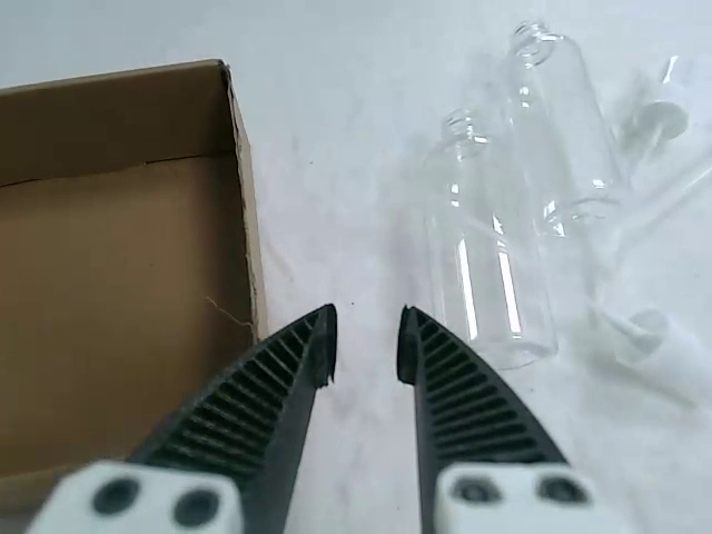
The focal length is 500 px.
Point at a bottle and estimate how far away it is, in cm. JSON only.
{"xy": [487, 284], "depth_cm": 23.2}
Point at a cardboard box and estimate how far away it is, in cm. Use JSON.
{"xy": [131, 295], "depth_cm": 22.7}
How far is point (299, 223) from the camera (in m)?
0.25
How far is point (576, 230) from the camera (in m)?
0.25
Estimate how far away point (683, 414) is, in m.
0.20
